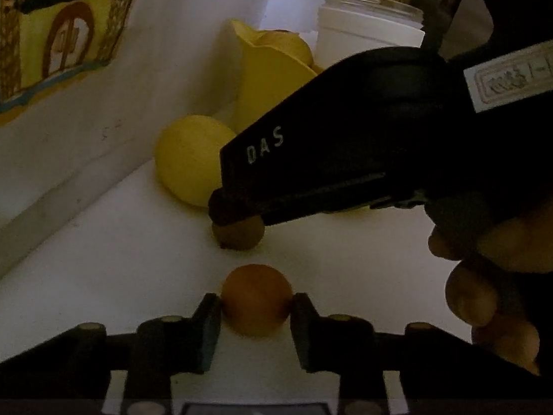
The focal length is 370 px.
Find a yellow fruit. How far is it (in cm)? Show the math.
Location: (189, 147)
Endpoints: (179, 198), (202, 116)
Apparent span = sqrt((202 - 179)^2 + (198 - 116)^2) = 85 px
Actual span ≈ 5.2 cm
Distance = focal length * actual span / apparent span = 370 * 5.2 / 85 = 22.6 cm
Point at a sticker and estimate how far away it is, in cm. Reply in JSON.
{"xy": [542, 67], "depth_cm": 6.0}
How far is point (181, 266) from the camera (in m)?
0.189
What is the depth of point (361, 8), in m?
0.226
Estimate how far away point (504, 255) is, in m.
0.083
